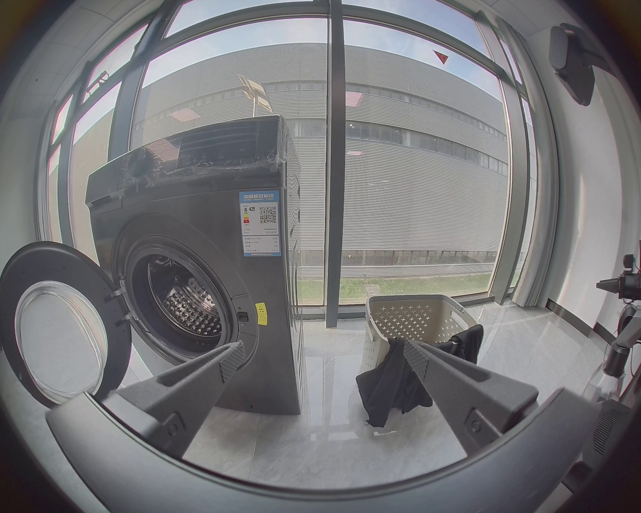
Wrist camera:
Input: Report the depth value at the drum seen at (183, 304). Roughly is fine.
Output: About 48 centimetres
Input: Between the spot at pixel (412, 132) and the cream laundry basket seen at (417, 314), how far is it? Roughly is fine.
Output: About 99 centimetres
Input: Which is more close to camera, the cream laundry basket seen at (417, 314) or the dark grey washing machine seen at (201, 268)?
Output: The dark grey washing machine
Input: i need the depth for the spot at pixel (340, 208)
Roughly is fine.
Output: About 78 centimetres
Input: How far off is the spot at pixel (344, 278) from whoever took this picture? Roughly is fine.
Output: About 106 centimetres
